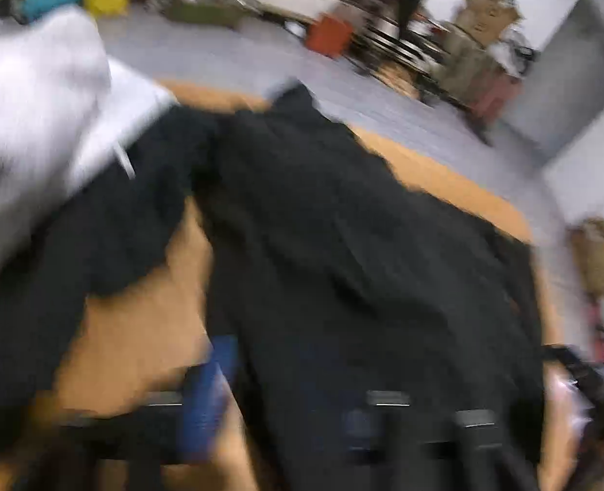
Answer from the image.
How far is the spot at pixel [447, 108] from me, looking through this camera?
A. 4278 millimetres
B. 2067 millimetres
B.
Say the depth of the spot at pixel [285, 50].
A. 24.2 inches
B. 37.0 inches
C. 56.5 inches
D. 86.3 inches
C.
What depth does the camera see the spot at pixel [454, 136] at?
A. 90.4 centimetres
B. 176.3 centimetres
B.
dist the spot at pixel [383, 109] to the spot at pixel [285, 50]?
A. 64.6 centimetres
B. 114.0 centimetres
A.
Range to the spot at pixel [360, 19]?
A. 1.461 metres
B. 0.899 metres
A.
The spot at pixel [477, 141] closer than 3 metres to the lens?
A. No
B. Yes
B.
